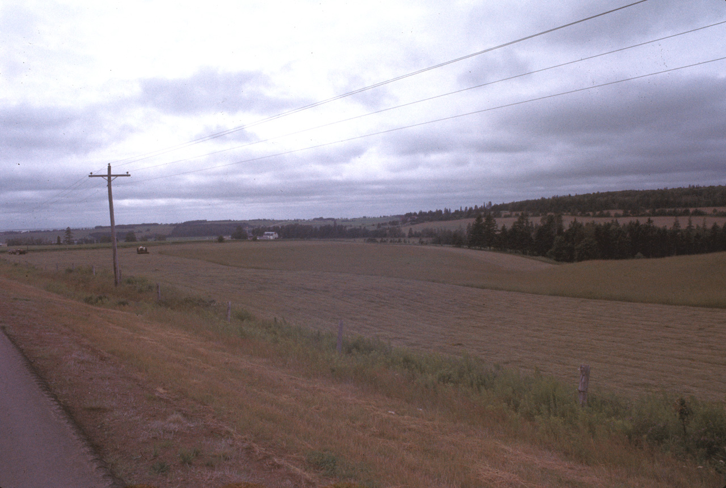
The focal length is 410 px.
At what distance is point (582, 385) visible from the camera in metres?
8.96

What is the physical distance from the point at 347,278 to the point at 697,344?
34577mm

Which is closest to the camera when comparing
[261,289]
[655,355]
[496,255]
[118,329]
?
[118,329]

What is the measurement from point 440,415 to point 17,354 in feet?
30.0

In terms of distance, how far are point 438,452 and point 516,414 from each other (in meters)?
3.06

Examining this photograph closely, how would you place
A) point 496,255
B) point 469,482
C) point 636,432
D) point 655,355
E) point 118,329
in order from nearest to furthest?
point 469,482 < point 636,432 < point 118,329 < point 655,355 < point 496,255

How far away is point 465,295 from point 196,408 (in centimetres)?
3464

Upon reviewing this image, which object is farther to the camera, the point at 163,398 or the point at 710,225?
the point at 710,225

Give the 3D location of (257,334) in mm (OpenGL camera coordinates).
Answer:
(-3978, -3431, -15336)

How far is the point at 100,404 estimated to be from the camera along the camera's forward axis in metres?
6.09

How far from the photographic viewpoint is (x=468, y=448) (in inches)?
249

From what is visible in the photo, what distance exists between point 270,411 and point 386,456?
7.11 ft

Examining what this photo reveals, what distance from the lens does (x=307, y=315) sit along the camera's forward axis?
89.4 feet

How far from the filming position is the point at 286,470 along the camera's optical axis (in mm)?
4707

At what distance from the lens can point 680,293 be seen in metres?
35.3

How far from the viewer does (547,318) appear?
1110 inches

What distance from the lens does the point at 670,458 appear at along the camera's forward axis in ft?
21.3

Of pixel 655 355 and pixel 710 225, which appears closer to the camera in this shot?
pixel 655 355

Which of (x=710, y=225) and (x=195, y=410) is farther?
(x=710, y=225)

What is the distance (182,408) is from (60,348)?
5.16 metres

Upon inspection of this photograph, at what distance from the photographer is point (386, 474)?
4.97m

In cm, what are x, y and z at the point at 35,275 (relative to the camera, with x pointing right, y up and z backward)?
(-3031, -294, -3753)

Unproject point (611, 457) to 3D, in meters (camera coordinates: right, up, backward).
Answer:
(3.96, -3.39, -6.45)
